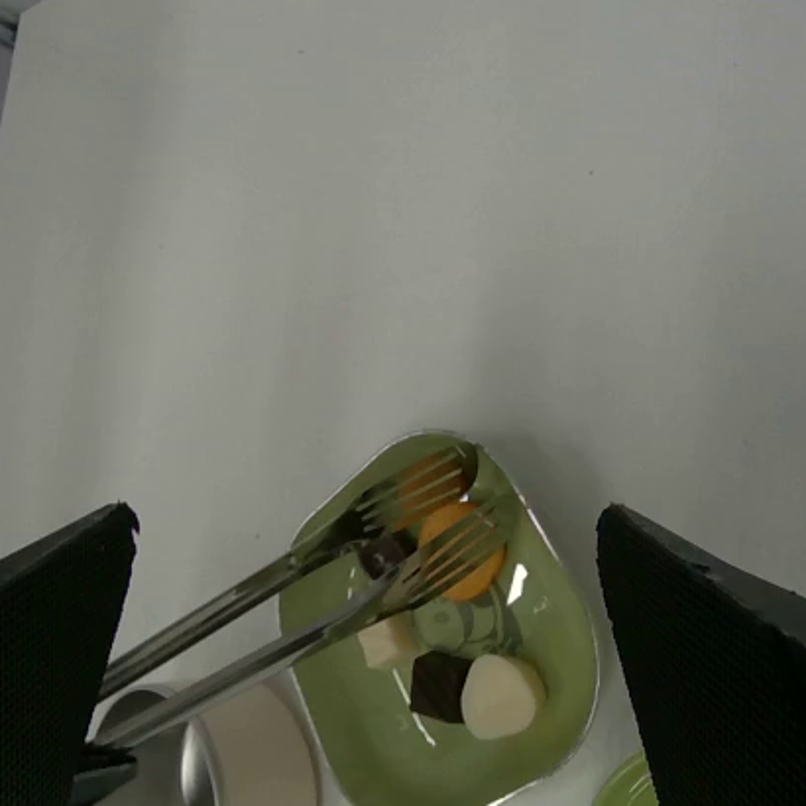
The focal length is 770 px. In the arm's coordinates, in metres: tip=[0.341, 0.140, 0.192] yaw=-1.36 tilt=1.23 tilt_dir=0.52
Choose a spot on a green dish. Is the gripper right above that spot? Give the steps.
Green dish: at (415, 775)
Going straight down, the gripper lands at: (680, 560)
Gap right in the image ≈ -0.121 m
Gap up in the image ≈ -0.089 m
Image right, in the arm's axes = (cos(yaw), sin(yaw)) = (cos(-1.36), sin(-1.36)) = (0.209, -0.978)
Image up, in the arm's axes = (-sin(yaw), cos(yaw)) = (0.978, 0.209)
Move = gap right · image right + gap up · image up = -0.121 · (0.209, -0.978) + (-0.089) · (0.978, 0.209) = (-0.112, 0.100) m
New position = tip + move = (0.341, 0.140) + (-0.112, 0.100) = (0.229, 0.240) m
Distance to move = √((-0.112)² + 0.100²) = 0.150 m
Lined up (within 0.02 m)? 0.150 ≥ 0.02, so no
